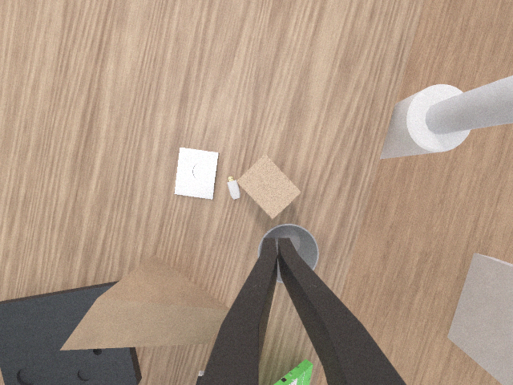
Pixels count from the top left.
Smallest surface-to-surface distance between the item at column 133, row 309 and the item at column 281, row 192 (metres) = 0.158
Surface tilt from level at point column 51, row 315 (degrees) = 0
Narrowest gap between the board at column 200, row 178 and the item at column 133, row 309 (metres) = 0.096
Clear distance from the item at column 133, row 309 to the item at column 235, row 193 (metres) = 0.136
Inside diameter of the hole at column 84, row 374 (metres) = 0.021
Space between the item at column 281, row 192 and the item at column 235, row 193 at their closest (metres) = 0.008
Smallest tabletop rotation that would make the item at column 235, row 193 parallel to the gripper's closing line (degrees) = 74
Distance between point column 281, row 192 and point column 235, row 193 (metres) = 0.121
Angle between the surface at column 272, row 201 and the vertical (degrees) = 90
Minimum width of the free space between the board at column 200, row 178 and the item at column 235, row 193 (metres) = 0.016
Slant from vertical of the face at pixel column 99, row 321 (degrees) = 48
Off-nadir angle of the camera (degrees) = 4
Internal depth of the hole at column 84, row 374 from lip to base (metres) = 0.003
